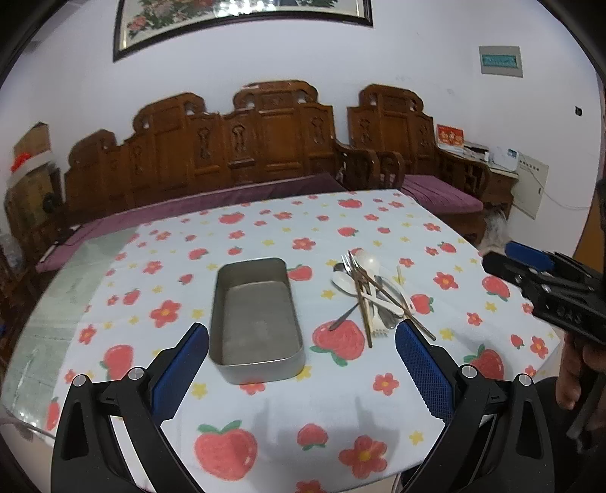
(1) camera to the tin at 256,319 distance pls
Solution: Estimated at 14.5 inches.
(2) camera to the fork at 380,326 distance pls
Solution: Estimated at 13.6 inches.
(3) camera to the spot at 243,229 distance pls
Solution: Estimated at 24.8 inches.
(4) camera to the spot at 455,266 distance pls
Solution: Estimated at 18.0 inches.
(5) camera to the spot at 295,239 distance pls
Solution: Estimated at 22.5 inches.
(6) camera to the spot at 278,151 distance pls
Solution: Estimated at 51.5 inches.
